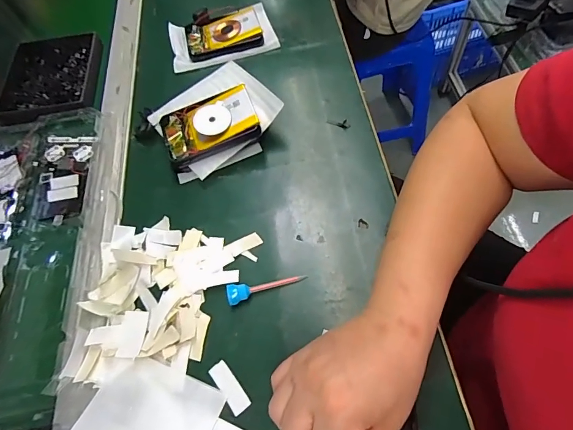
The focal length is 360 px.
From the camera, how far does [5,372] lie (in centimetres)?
34.6

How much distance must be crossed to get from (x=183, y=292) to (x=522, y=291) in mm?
286

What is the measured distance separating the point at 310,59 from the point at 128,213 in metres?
0.311

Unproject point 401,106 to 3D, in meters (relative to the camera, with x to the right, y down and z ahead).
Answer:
(0.464, -0.438, 1.433)

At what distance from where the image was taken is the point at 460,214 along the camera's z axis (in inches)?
11.16

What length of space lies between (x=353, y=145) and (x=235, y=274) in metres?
0.200

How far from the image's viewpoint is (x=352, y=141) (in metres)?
0.428

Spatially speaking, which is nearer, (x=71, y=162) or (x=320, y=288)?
(x=320, y=288)

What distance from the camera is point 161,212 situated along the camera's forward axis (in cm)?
40.9

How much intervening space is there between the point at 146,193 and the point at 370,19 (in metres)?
0.703

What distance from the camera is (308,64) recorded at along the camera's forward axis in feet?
1.647

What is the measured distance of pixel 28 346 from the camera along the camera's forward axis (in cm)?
36.3

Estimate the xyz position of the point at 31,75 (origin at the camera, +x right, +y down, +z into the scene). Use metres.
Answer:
(-0.353, -0.194, 0.541)

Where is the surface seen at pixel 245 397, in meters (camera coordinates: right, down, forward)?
(-0.033, 0.153, 0.310)

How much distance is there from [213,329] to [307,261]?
0.107 metres

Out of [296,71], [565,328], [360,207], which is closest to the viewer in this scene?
[565,328]

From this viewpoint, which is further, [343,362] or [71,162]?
[71,162]

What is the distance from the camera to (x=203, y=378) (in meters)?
0.319

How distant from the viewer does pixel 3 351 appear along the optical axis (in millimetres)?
358

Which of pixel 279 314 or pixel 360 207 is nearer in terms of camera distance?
pixel 279 314

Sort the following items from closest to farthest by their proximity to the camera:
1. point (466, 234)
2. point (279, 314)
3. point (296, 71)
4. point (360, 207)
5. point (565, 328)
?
point (565, 328)
point (466, 234)
point (279, 314)
point (360, 207)
point (296, 71)

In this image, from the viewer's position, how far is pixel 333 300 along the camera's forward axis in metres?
0.339

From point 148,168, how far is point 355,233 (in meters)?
0.256
